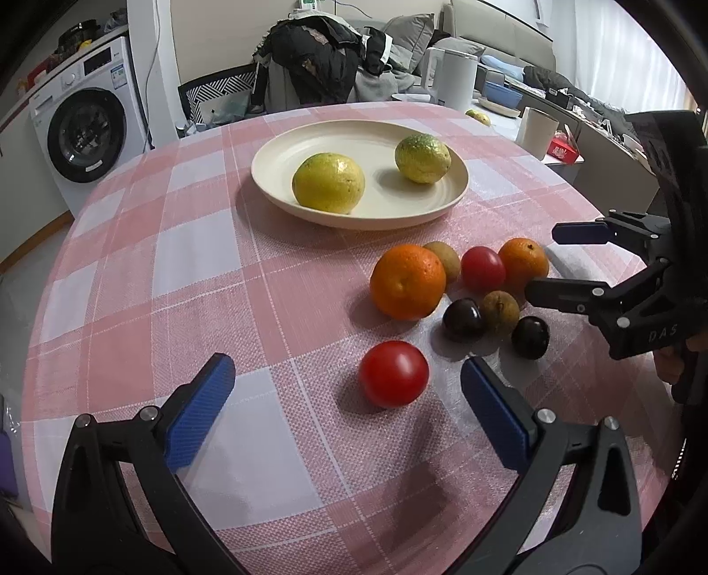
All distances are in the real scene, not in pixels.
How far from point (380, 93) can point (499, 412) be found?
4.208ft

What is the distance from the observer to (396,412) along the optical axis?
0.393ft

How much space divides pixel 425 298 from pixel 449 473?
0.295 feet

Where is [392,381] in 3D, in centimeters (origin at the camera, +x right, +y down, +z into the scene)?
(1.8, 4.3, 10.5)

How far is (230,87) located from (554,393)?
76.52 inches

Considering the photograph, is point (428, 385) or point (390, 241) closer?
point (428, 385)

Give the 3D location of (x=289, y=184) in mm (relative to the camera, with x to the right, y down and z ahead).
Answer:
(-51, -82, 229)

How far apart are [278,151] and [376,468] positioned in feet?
0.91

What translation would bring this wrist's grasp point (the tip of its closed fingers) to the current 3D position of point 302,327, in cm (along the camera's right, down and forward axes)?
(-2.5, -0.6, 1.9)

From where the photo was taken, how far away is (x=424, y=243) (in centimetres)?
19.5

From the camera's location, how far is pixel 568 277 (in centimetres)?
17.7

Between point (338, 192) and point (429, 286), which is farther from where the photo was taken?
point (338, 192)

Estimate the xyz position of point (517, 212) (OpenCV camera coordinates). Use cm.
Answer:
(17.1, -6.4, 22.9)

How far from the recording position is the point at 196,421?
72 mm

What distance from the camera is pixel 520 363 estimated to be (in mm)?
133

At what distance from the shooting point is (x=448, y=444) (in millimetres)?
108

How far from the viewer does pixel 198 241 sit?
0.633ft

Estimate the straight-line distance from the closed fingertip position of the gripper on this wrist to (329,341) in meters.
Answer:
0.02

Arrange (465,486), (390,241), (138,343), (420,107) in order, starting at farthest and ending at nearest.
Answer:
(420,107) > (390,241) > (138,343) > (465,486)

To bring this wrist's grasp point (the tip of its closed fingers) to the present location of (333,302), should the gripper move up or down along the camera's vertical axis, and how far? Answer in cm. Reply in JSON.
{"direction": "up", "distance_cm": 2.0}

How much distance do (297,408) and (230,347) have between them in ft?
0.17

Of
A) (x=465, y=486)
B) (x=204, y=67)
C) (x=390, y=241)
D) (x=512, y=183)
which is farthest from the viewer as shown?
(x=204, y=67)

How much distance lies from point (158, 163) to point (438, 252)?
0.39 metres

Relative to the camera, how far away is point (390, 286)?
0.442ft

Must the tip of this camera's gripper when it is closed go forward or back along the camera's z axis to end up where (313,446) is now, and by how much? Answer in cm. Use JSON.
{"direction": "back", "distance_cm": 2.2}

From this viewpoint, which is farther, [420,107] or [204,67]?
[204,67]

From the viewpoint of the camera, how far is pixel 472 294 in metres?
0.16
